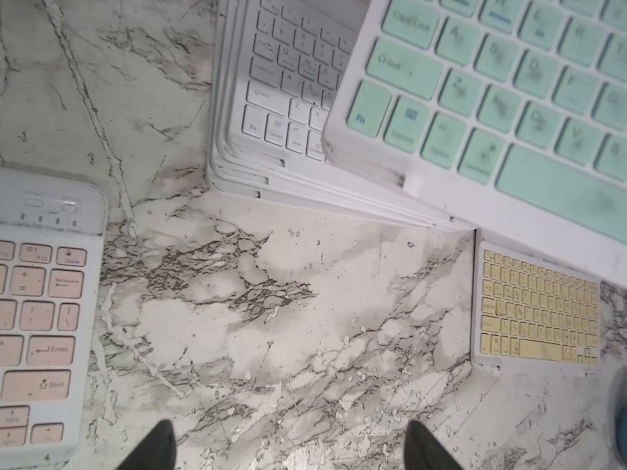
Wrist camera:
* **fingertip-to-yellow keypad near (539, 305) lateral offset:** right: 301 mm
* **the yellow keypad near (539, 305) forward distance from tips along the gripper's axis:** 251 mm
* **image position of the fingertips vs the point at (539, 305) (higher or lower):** lower
